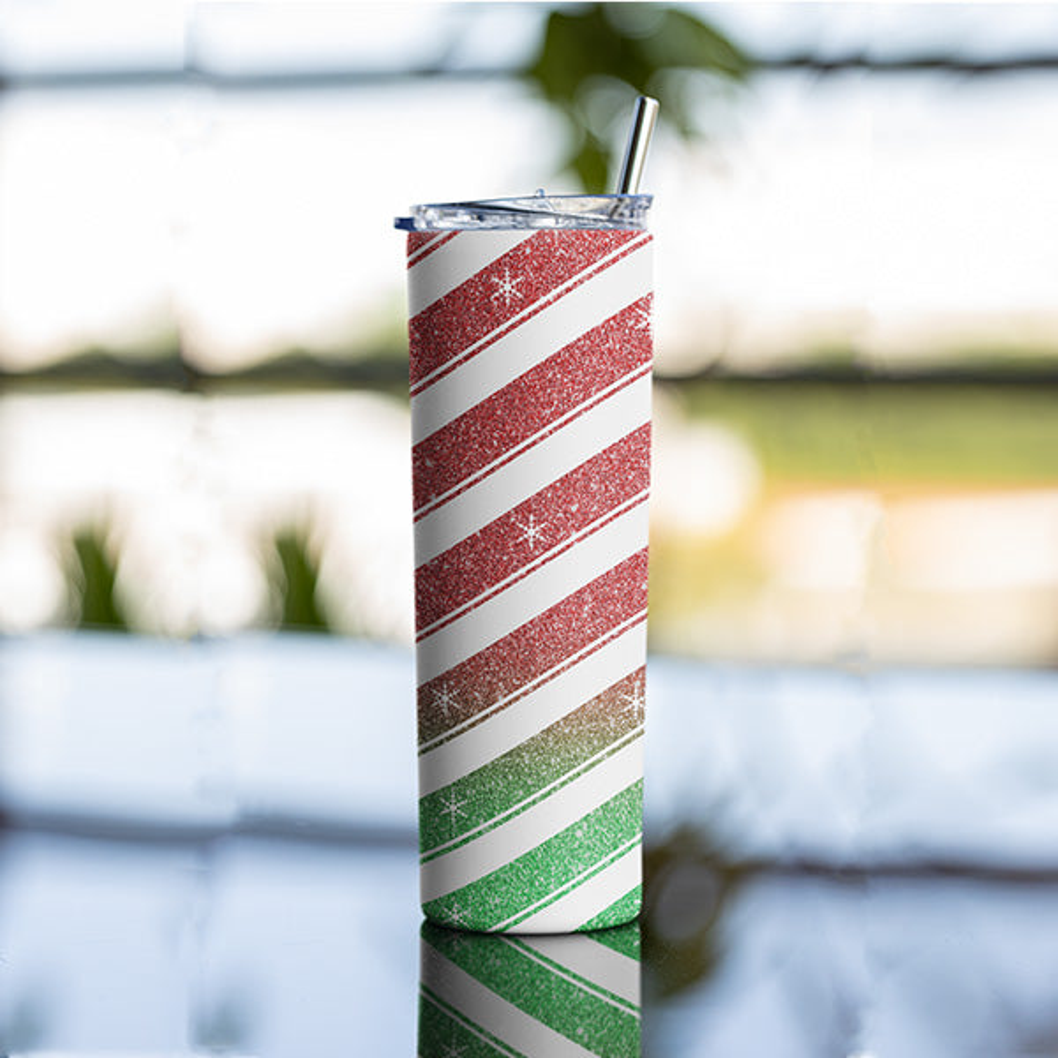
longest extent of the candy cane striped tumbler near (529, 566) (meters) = 0.21
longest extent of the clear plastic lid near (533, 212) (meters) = 0.07
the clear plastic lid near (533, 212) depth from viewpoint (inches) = 26
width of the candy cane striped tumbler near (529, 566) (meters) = 0.07
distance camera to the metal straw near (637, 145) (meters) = 0.69
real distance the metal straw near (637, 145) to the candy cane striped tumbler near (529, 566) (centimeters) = 13
